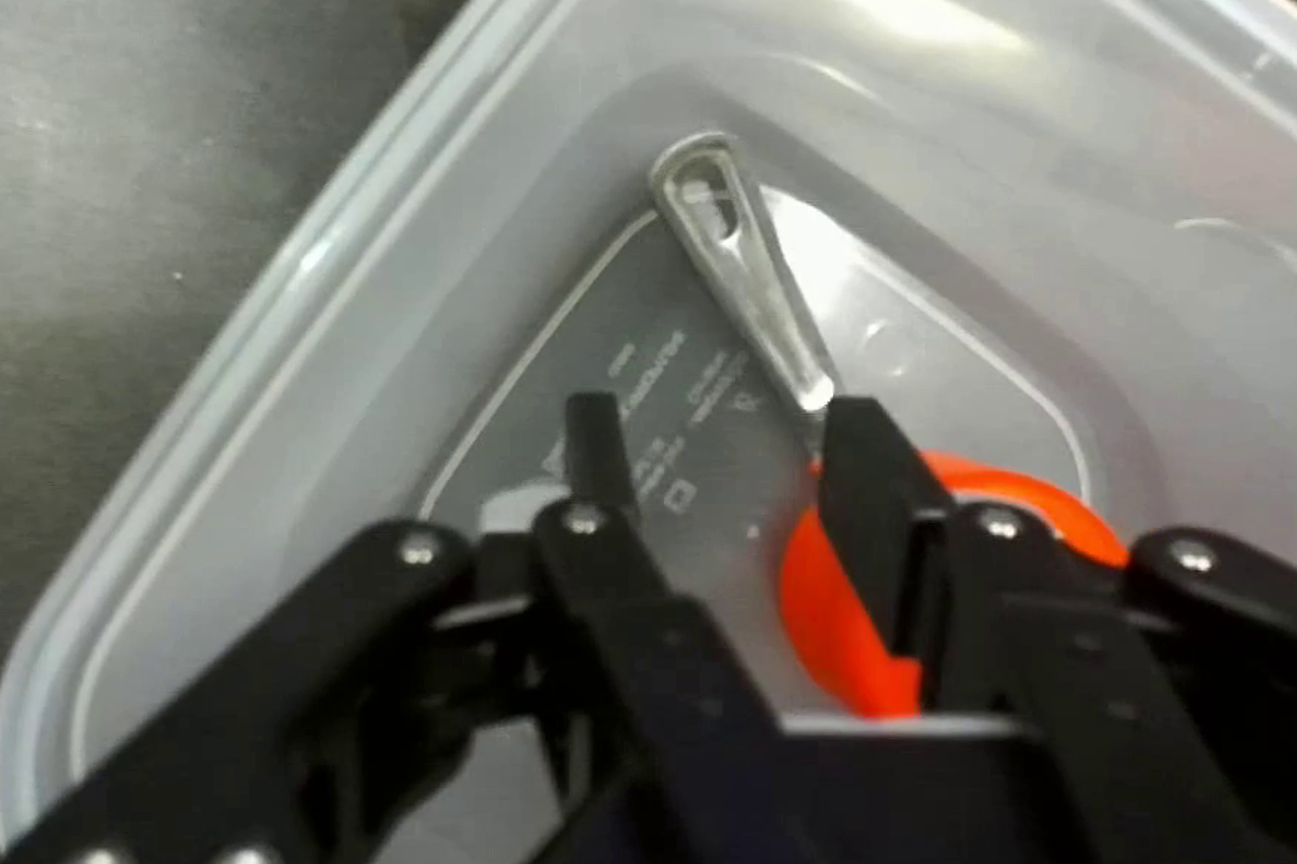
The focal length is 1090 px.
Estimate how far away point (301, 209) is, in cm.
21.3
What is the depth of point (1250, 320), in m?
0.205
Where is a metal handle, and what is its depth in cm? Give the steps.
Pixel: (744, 268)
Edge pixels: (717, 302), (786, 261)
Size in the image = √((786 − 717)² + (302 − 261)²) = 80 px
Actual size ≈ 1.5 cm
Depth = focal length × actual size ÷ size in the image = 1090 × 1.5 ÷ 80 = 20.4 cm
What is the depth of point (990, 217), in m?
0.208
